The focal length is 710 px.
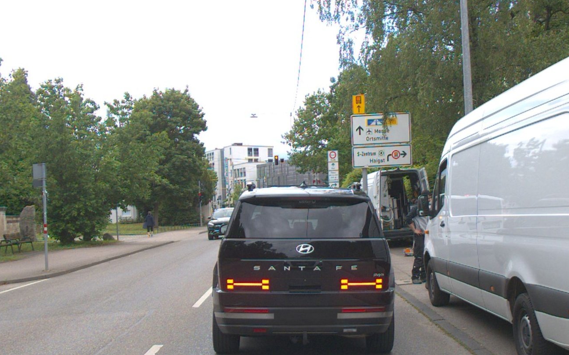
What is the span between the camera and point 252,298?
263 inches

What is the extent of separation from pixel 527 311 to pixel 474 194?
190cm

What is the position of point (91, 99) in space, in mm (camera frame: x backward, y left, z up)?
(-36811, 9842, 3785)

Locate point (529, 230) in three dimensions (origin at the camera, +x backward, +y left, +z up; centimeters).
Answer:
(-627, -218, -45)

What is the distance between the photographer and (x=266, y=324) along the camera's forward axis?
6.58m

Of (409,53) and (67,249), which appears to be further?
(67,249)

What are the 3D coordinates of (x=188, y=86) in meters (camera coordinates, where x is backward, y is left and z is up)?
(-63.36, 8.48, 7.60)

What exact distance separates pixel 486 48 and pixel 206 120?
139 feet

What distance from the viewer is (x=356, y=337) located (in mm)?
6787

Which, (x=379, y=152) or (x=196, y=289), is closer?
(x=196, y=289)

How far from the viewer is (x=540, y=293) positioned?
19.4 ft

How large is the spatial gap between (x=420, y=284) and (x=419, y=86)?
8790 mm

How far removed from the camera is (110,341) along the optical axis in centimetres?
831

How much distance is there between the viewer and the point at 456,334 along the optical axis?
27.7ft

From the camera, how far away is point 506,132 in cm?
711

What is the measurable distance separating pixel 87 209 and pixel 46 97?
518cm

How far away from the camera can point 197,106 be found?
2459 inches

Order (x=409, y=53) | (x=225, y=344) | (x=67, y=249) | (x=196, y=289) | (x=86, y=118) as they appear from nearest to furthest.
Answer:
(x=225, y=344) < (x=196, y=289) < (x=409, y=53) < (x=67, y=249) < (x=86, y=118)

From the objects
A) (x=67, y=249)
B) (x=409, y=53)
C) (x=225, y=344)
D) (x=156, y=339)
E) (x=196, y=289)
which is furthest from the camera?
(x=67, y=249)

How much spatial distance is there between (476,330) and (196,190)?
55190 mm

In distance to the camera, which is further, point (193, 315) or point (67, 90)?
point (67, 90)

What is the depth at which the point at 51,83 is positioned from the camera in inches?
1296

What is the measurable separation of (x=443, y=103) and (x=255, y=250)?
50.8 ft
